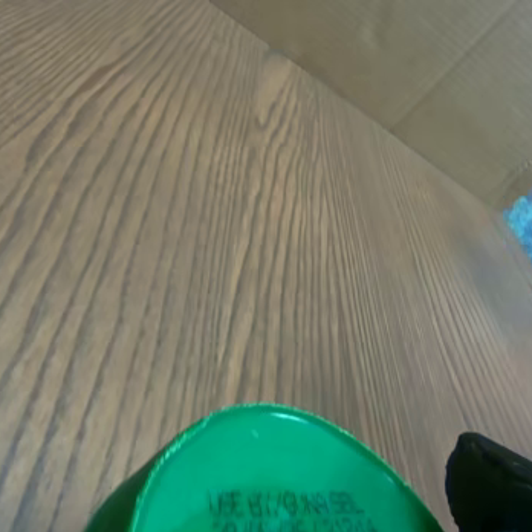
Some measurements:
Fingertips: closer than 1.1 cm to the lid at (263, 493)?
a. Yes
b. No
b

